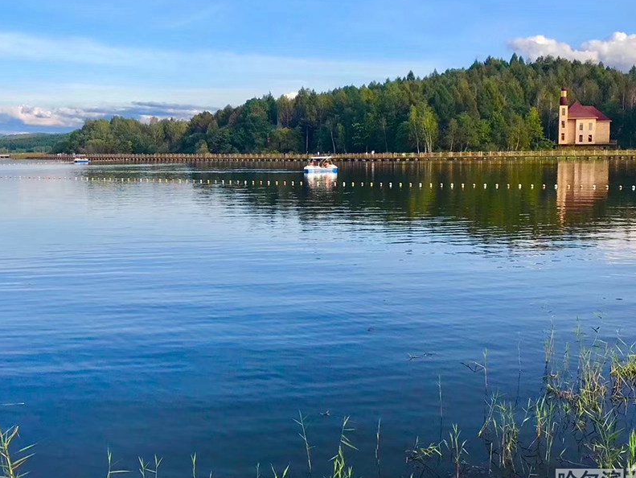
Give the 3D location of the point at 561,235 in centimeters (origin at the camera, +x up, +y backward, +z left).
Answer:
(18, -3363, -1240)

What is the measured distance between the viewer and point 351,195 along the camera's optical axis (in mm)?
63499

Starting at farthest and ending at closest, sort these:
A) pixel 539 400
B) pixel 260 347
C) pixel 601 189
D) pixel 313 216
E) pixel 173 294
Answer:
pixel 601 189, pixel 313 216, pixel 173 294, pixel 260 347, pixel 539 400

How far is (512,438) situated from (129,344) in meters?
9.55

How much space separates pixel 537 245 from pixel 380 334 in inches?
643

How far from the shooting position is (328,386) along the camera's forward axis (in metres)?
13.1

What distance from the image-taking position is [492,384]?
13113mm

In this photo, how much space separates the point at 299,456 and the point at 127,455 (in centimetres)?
272

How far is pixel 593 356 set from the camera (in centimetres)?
1464

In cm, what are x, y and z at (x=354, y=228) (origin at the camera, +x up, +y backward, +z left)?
(58, -3791, -208)

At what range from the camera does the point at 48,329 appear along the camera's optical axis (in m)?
17.4

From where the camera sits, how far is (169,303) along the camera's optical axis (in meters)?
20.2

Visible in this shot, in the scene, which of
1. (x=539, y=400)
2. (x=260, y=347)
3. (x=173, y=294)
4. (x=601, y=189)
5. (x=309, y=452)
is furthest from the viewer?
(x=601, y=189)

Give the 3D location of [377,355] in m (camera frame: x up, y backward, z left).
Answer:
(-2.63, -14.99, -1.35)

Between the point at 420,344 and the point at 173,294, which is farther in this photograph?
the point at 173,294

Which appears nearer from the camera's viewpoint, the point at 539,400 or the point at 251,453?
the point at 251,453

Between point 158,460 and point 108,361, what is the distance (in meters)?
5.21

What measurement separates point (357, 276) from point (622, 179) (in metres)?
64.0

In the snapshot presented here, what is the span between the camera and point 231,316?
18.5 metres

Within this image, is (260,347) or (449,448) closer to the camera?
(449,448)

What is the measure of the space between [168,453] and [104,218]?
37.2m

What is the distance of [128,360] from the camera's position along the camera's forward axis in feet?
49.0

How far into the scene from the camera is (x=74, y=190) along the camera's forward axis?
2940 inches
